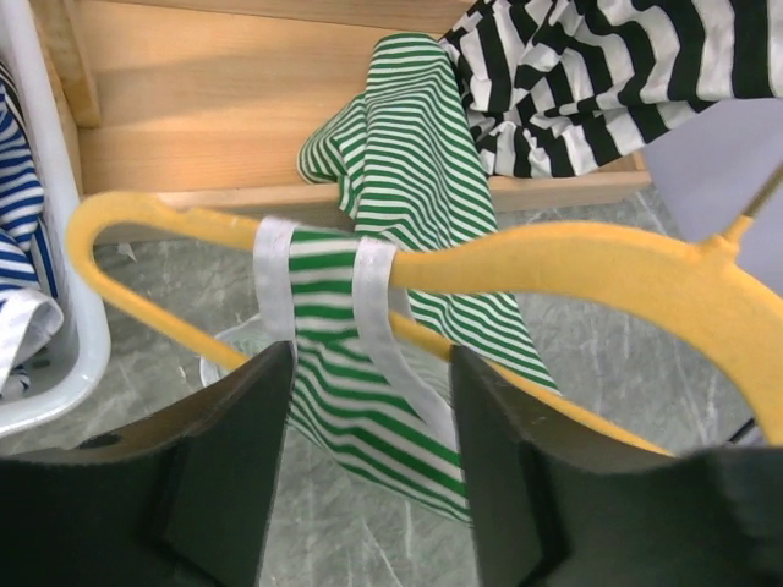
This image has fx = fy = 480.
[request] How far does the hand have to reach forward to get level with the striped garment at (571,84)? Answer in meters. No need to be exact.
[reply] approximately 0.33 meters
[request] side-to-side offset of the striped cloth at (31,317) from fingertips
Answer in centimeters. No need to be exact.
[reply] 18 centimeters left
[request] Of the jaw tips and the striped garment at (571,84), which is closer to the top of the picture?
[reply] the striped garment at (571,84)
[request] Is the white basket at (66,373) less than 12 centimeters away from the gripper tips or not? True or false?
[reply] false
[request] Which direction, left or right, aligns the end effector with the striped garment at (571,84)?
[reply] right
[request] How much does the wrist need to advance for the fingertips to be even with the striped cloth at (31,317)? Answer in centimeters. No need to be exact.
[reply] approximately 6 centimeters
